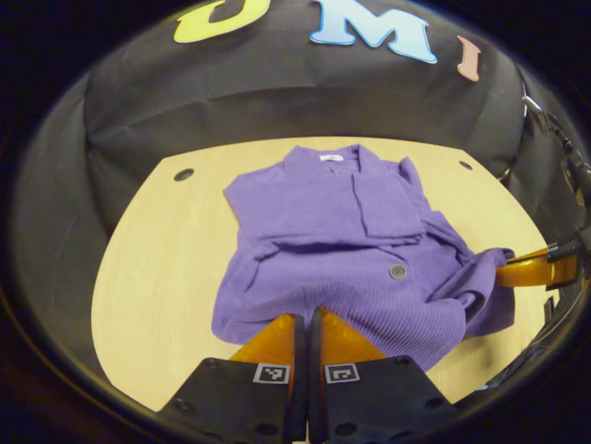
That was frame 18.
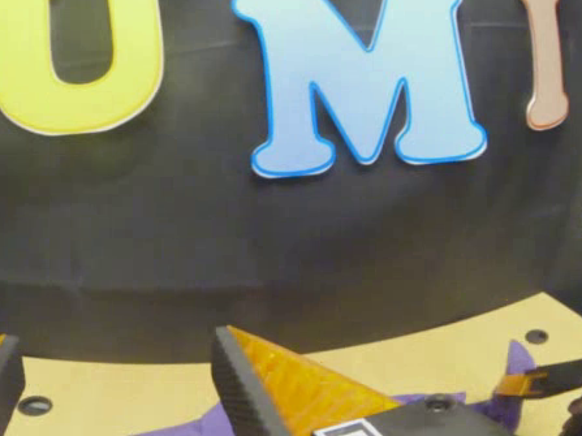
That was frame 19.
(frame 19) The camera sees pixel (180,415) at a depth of 0.613 m.
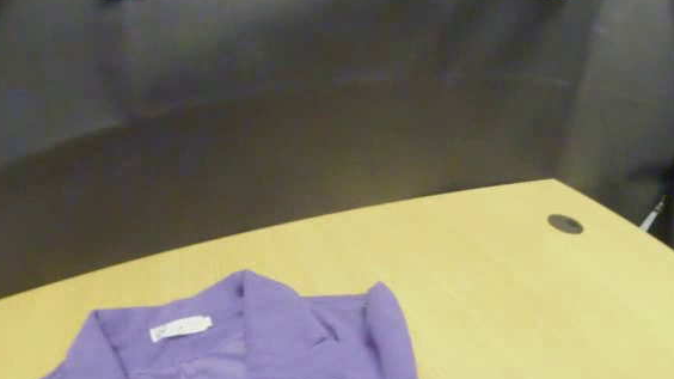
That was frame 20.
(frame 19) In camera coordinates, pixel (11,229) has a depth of 0.610 m.
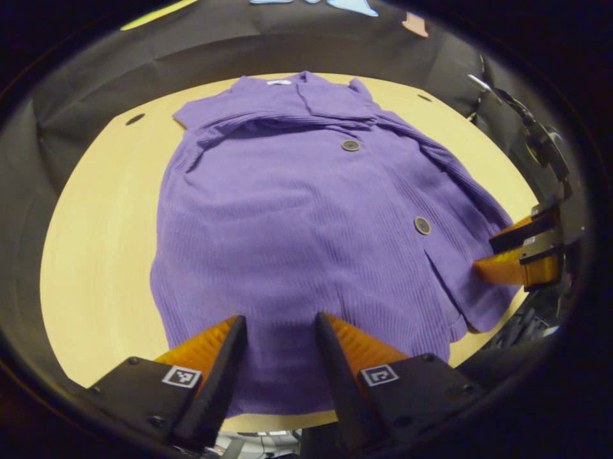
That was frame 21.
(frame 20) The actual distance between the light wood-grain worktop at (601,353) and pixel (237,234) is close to 0.444 m.
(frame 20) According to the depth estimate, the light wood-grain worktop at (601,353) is 0.258 m from the camera.
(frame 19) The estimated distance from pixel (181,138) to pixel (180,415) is 0.522 m.
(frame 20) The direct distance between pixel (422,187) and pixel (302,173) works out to 0.191 m.
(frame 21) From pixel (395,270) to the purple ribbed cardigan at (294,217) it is 0.114 m.
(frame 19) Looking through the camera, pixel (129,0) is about 0.557 m away.
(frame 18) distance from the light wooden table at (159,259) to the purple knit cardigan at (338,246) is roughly 0.318 m
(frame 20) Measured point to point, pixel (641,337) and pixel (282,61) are 0.526 m apart.
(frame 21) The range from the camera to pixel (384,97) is 0.394 m.
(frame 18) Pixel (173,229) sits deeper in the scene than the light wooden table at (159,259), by 0.052 m.
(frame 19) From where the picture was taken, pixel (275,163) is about 0.670 m away.
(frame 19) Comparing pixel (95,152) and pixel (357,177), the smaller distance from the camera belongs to pixel (95,152).
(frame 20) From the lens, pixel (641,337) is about 0.271 m away.
